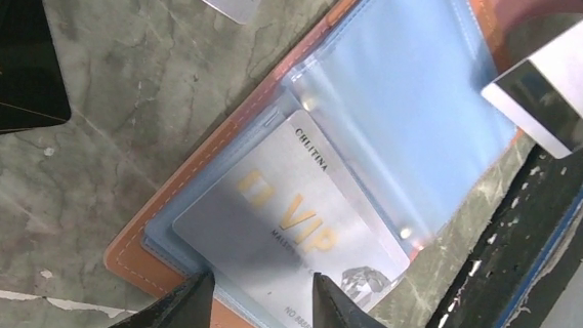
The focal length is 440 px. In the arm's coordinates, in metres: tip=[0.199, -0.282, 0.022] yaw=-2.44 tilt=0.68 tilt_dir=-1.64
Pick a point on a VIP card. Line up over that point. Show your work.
VIP card: pixel (295, 228)
Going straight down, the gripper lands at: (251, 273)
Error right in the picture ≈ 0.016 m
Error up in the picture ≈ 0.016 m
Picture right, in the arm's axes = (cos(yaw), sin(yaw)) = (cos(-2.44), sin(-2.44)) = (-0.764, -0.645)
Picture up, in the arm's axes = (-sin(yaw), cos(yaw)) = (0.645, -0.764)
Move = error right * picture right + error up * picture up = 0.016 * (-0.764, -0.645) + 0.016 * (0.645, -0.764) = (-0.002, -0.023) m
Target = tip + move = (0.199, -0.282) + (-0.002, -0.023) = (0.197, -0.305) m
Distance to move = sqrt((-0.002)^2 + (-0.023)^2) = 0.023 m
Lined up to begin with (within 0.02 m)? 0.023 >= 0.02, so no
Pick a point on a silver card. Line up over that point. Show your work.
Silver card: pixel (572, 89)
Going straight down, the gripper lands at: (251, 273)
Error right in the picture ≈ 0.126 m
Error up in the picture ≈ 0.059 m
Picture right, in the arm's axes = (cos(yaw), sin(yaw)) = (cos(-2.44), sin(-2.44)) = (-0.764, -0.645)
Picture up, in the arm's axes = (-sin(yaw), cos(yaw)) = (0.645, -0.764)
Move = error right * picture right + error up * picture up = 0.126 * (-0.764, -0.645) + 0.059 * (0.645, -0.764) = (-0.058, -0.126) m
Target = tip + move = (0.199, -0.282) + (-0.058, -0.126) = (0.141, -0.408) m
Distance to move = sqrt((-0.058)^2 + (-0.126)^2) = 0.139 m
Lined up to begin with (within 0.02 m)? 0.139 >= 0.02, so no
